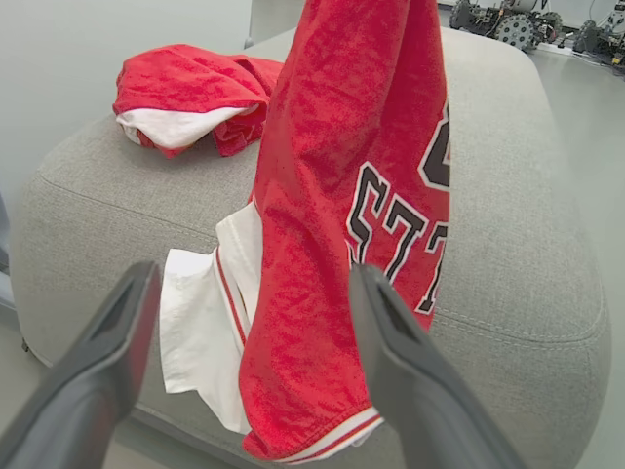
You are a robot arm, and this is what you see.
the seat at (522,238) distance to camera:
421mm
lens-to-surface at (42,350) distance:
485mm
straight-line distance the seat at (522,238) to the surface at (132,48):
819mm
